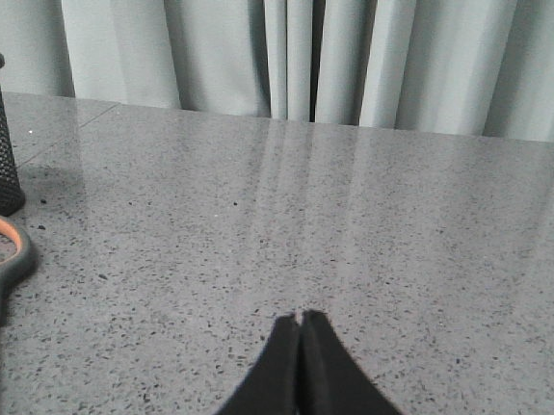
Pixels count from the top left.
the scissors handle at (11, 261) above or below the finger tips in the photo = above
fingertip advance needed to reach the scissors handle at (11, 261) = 13.2 centimeters
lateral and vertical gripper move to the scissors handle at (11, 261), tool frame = 15.3 centimeters left, then 3.8 centimeters down
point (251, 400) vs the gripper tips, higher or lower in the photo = lower
